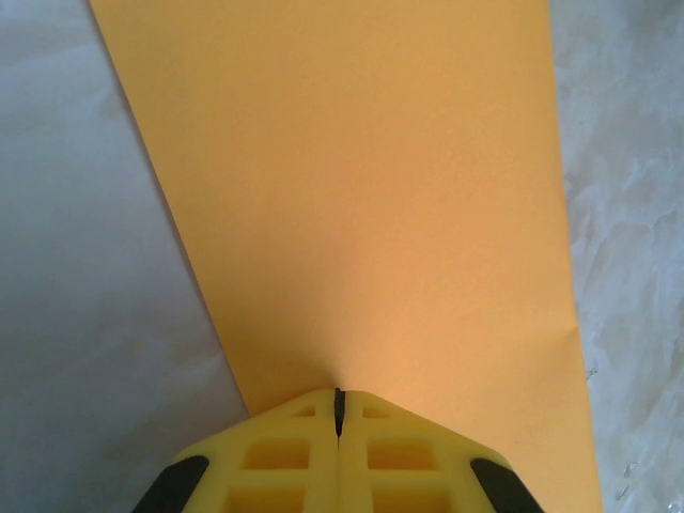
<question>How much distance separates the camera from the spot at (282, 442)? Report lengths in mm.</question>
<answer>Maybe 72 mm.</answer>
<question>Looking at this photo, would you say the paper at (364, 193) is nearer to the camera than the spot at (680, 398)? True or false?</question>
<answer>True.</answer>
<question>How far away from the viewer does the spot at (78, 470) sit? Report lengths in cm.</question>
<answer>The depth is 7.0 cm.</answer>
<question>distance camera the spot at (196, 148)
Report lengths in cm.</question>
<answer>Its depth is about 7.1 cm.</answer>
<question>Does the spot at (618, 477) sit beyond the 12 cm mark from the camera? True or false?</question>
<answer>True.</answer>
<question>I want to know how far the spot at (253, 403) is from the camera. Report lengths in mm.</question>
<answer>Close to 84 mm.</answer>
